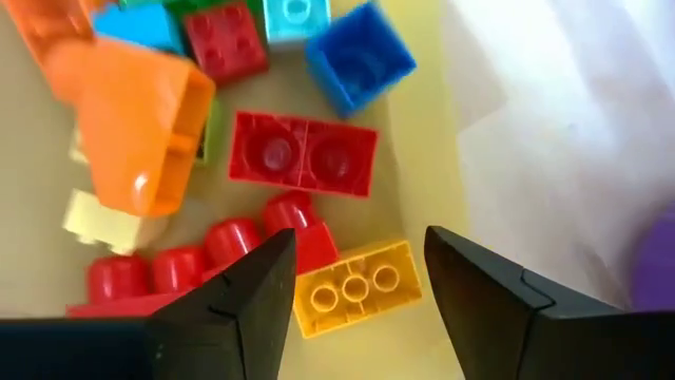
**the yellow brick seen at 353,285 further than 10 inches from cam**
Nope.

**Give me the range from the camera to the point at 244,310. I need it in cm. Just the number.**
6.2

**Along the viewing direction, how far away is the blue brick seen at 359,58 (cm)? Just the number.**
16.3

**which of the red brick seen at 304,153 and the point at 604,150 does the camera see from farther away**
point at 604,150

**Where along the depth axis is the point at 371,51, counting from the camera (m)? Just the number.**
0.159

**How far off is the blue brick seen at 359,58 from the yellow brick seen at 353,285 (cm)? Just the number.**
10.9

